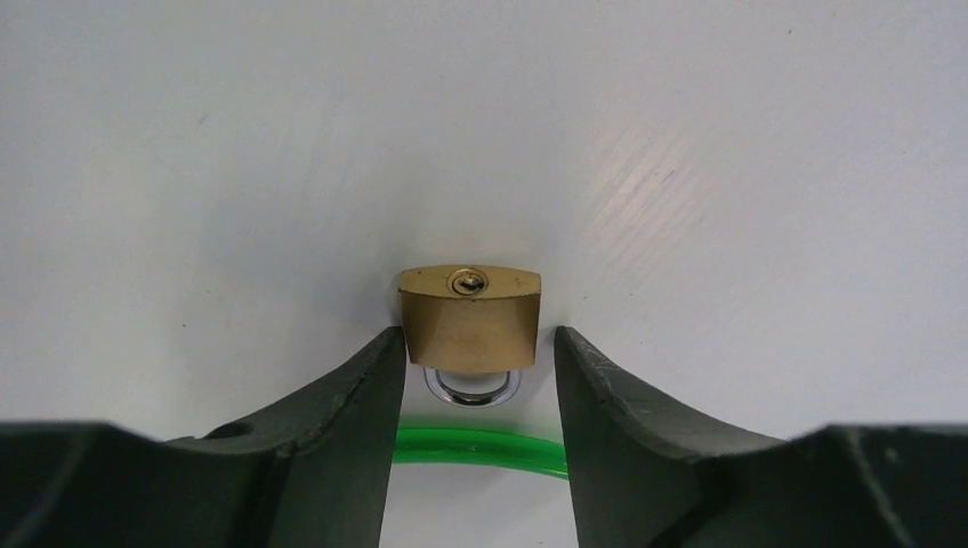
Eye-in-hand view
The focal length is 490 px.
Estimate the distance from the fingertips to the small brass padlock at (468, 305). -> 28 millimeters
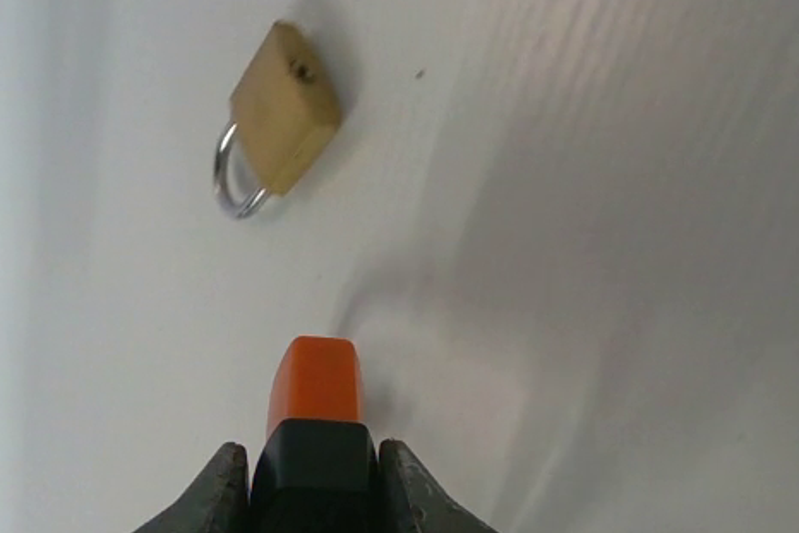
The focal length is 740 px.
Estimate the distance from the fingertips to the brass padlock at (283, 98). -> 106 millimeters
